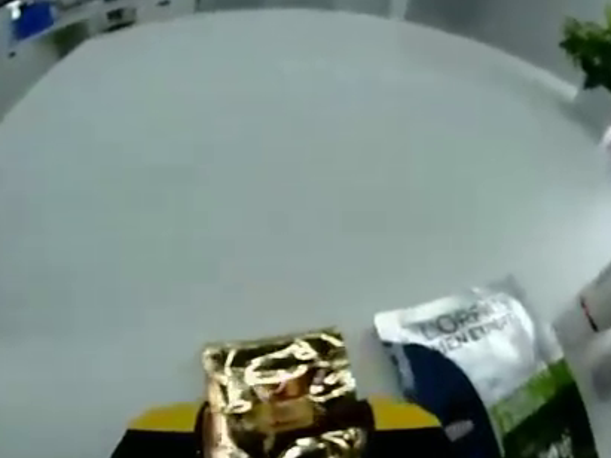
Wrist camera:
* **farther target (pixel (347, 186), pixel (449, 431)):** Pixel (347, 186)
* **pixel (262, 253)/pixel (177, 436) closer to camera:** Pixel (177, 436)
* **farther of pixel (416, 97) and pixel (183, 57):** Pixel (183, 57)
* **pixel (183, 57) / pixel (347, 186) distance:** 358mm
* **pixel (134, 94) range from camera:** 305mm
